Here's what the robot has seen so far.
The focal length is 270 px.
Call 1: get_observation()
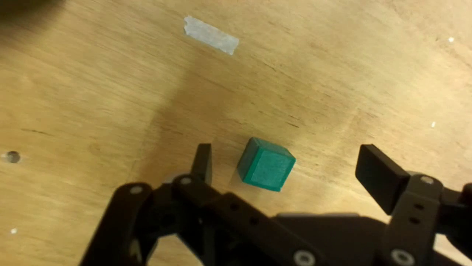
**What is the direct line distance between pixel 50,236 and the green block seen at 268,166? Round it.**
About 0.19m.

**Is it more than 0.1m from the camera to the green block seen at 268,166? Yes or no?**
Yes

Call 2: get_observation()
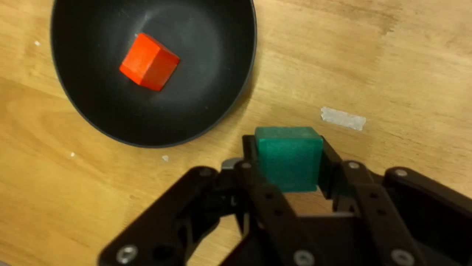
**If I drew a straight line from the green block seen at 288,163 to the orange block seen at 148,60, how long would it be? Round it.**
My estimate is 0.16m.

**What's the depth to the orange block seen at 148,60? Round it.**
It's 0.23m away.

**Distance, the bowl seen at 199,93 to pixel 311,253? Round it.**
Somewhere around 0.22m.

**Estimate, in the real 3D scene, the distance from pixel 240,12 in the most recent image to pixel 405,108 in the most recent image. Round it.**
Somewhere around 0.17m.

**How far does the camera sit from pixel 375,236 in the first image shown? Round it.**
Around 0.09m.

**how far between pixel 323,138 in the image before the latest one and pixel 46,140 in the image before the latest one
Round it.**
About 0.22m, straight-line.

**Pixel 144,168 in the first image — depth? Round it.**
Roughly 0.22m.

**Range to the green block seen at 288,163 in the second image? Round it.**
About 0.15m from the camera.

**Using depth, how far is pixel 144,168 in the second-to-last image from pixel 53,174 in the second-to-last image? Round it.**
Best guess: 0.07m.

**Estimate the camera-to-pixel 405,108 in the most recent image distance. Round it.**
Roughly 0.25m from the viewpoint.

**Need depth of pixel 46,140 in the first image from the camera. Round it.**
That's 0.20m.

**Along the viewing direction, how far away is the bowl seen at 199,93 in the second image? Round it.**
Estimated at 0.27m.

